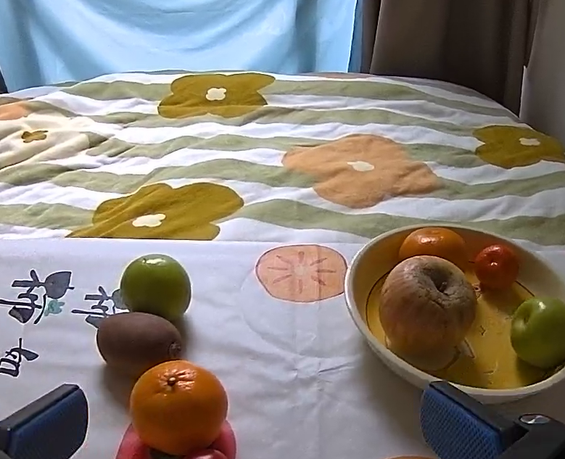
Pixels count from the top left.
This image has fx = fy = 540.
* **range to the large wrinkled brownish apple near (425, 304) (inches):** 13.8
* **depth order the green apple near (545, 332) vs the flowered quilt near (189, 155) - farther:** flowered quilt
* **the small reddish mandarin near (496, 267) depth estimate (inches):** 17.3
* **the flowered quilt near (189, 155) distance from the brown kiwi near (138, 338) (inches):** 29.2
* **pixel (204, 106) depth from viewpoint (inches):** 49.8
* **the brown kiwi near (138, 338)/pixel (373, 229) farther from lens:** pixel (373, 229)
* **distant one of pixel (35, 2), pixel (393, 346):** pixel (35, 2)
